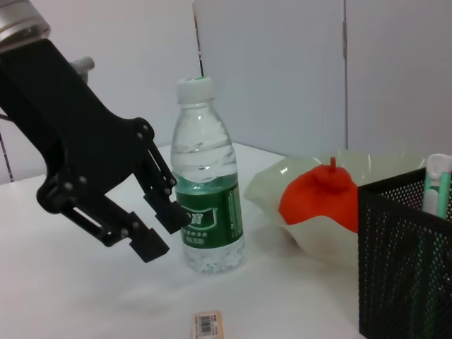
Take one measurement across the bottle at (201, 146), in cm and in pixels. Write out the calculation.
True span ≈ 18.0 cm
Opposite edges: (192, 78), (219, 272)
Span in the image = √((219 - 192)² + (272 - 78)²) = 196 px
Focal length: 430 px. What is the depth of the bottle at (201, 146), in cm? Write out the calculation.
Distance = focal length · true span / span in the image = 430 · 18.0 / 196 = 39.5 cm
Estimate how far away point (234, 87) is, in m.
0.834
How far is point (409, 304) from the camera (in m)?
0.255
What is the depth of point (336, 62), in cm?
59.6
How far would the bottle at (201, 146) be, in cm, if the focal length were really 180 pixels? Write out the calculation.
Distance = focal length · true span / span in the image = 180 · 18.0 / 196 = 16.5 cm
